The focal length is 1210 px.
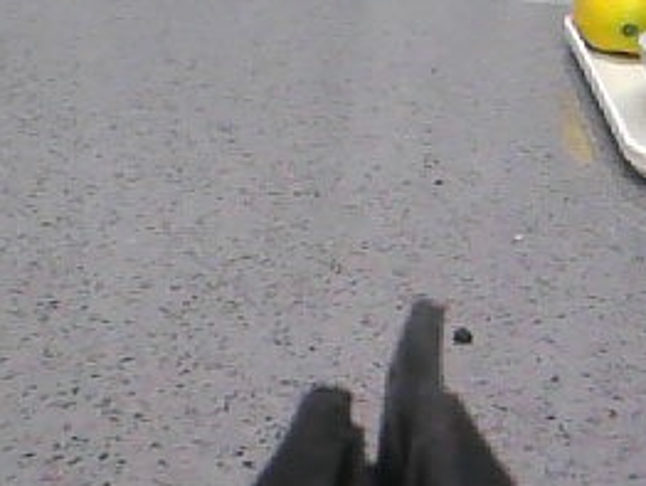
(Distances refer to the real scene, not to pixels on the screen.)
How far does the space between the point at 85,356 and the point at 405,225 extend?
13.5 centimetres

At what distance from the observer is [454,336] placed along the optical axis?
34.3 cm

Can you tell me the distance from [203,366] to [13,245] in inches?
3.78

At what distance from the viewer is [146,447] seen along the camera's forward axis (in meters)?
0.29

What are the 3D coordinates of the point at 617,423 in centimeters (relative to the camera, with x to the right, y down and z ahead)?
(7.5, 4.6, 30.4)

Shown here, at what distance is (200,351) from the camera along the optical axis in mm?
330

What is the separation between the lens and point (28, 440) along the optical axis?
289 mm

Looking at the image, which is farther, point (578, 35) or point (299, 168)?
point (578, 35)

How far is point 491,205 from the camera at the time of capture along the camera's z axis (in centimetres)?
43.9

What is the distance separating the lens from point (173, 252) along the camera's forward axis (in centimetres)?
38.7

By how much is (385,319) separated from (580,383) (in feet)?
0.20

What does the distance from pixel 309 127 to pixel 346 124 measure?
17mm

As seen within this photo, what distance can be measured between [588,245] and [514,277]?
0.04m

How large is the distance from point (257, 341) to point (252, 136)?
17.6cm

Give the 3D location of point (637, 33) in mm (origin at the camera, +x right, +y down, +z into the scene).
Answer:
(163, -109, 616)

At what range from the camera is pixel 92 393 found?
308 mm

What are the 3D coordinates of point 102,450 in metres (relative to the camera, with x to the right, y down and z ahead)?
(-0.051, 0.048, 0.286)

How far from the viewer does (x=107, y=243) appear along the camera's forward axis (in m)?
0.39

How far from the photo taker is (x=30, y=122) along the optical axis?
496mm
